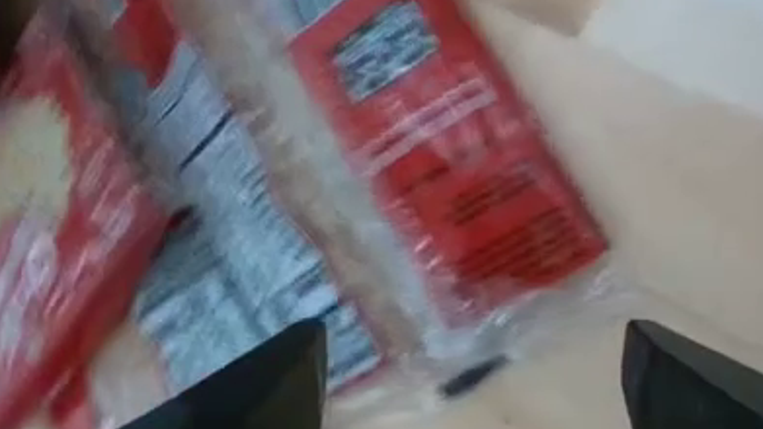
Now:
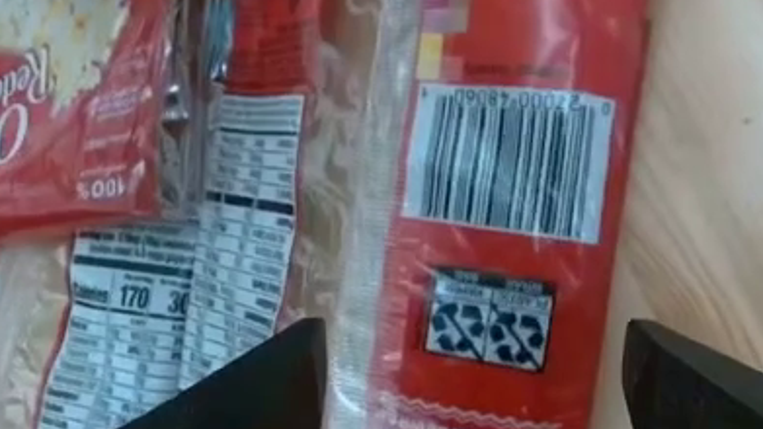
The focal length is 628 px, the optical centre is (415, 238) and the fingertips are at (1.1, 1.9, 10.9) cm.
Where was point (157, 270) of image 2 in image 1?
[200, 272]
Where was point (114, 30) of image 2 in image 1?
[64, 135]
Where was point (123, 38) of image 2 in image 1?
[75, 135]
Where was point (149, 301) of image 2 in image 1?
[208, 297]
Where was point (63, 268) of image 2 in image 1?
[138, 330]
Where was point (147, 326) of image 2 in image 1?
[217, 315]
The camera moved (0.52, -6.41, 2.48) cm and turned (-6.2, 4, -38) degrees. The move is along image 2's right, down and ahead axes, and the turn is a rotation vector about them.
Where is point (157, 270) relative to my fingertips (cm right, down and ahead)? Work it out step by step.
Same point in image 1: (200, 272)
Lens distortion: small
Corrected for the turn = (200, 272) rotated by (6.2, -4, 38) degrees = (198, 49)
Disparity in y = 49 - 270 = -221 px
Pixels from centre = 49 - 238 = -189 px
Depth = (focal length * move down - pixels from centre * move ahead) / disparity = (628 * (-6.41) - (-189) * 2.48) / (-221) = (-4025.48 - (-468.72)) / (-221) = -3556.76 / (-221) = 16.1 cm
Right of the camera = (x - centre x) * depth / focal length = (157 - 415) * 16.1 / 628 = -6.6 cm
Down from the camera = (y - centre y) * depth / focal length = (270 - 238) * 16.1 / 628 = 0.8 cm
From the fingertips = (right, down, depth) - fingertips = (-6.6, 0.8, 16.1) - (1.1, 1.9, 10.9) = (-7.7, -1.1, 5.2) cm
Between the fingers? no
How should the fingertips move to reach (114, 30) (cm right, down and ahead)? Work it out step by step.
Same point in image 1: (64, 135)
Lens distortion: small
Corrected for the turn = (64, 135) rotated by (6.2, -4, 38) degrees = (165, -164)
Disparity in y = -164 - 30 = -194 px
Pixels from centre = -164 - 238 = -402 px
Depth = (focal length * move down - pixels from centre * move ahead) / disparity = (628 * (-6.41) - (-402) * 2.48) / (-194) = (-4025.48 - (-996.96)) / (-194) = -3028.52 / (-194) = 15.6 cm
Right of the camera = (x - centre x) * depth / focal length = (114 - 415) * 15.6 / 628 = -7.5 cm
Down from the camera = (y - centre y) * depth / focal length = (30 - 238) * 15.6 / 628 = -5.2 cm
From the fingertips = (right, down, depth) - fingertips = (-7.5, -5.2, 15.6) - (1.1, 1.9, 10.9) = (-8.6, -7.1, 4.7) cm
Between the fingers? no
